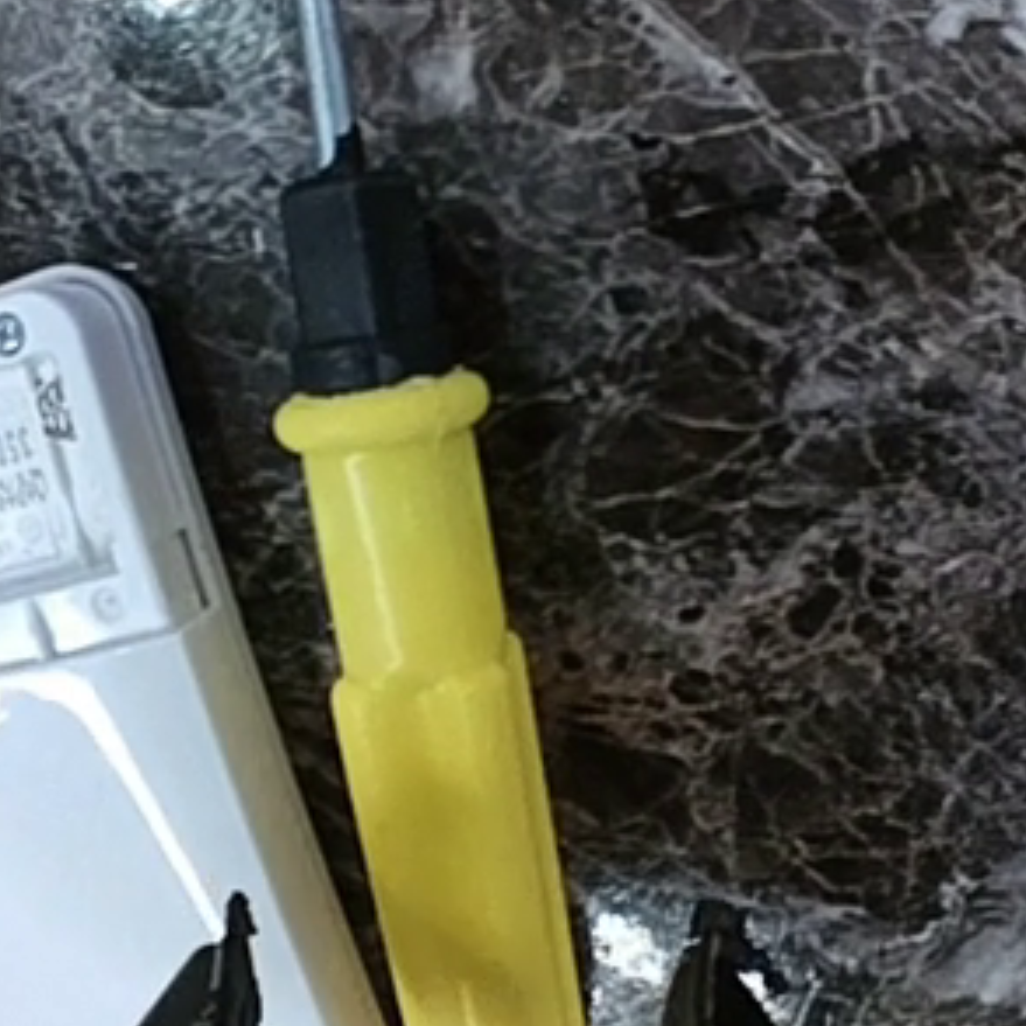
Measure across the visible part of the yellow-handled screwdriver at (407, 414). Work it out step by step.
True span ≈ 2.1 cm
Opposite edges: (282, 439), (488, 398)
Apparent span = √((488 - 282)² + (439 - 398)²) = 210 px
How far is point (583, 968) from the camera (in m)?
0.12
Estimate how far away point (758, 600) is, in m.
0.11
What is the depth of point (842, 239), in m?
0.11
